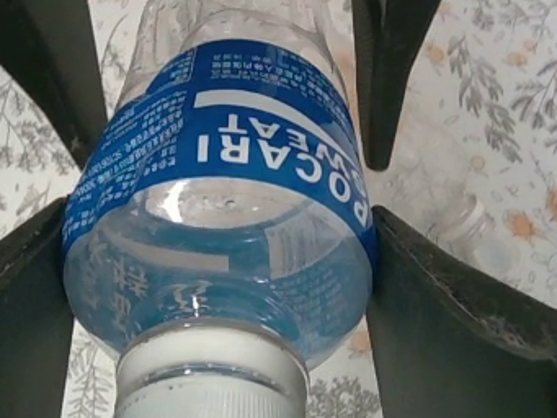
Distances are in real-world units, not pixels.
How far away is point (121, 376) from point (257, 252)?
0.096ft

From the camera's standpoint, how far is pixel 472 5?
0.50 metres

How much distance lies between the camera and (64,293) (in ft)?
0.41

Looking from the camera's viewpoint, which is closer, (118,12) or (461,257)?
(461,257)

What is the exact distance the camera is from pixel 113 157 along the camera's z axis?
0.12 m

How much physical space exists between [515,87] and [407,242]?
1.285 feet

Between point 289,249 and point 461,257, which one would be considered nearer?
point 289,249

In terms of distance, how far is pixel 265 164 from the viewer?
108mm

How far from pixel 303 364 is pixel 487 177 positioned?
358 millimetres

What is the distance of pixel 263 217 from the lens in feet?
0.35

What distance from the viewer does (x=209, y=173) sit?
0.10 m

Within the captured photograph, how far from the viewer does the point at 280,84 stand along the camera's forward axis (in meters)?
0.12

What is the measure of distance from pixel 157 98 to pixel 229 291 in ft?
0.14

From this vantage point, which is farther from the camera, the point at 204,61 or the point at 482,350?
the point at 204,61

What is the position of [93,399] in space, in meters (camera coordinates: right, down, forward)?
(-0.098, 0.100, 0.345)

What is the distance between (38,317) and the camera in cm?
10.9

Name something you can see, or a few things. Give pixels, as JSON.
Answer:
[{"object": "plain clear bottle", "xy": [461, 221]}]

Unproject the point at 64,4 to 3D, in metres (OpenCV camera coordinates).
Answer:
(-0.058, -0.055, 0.165)
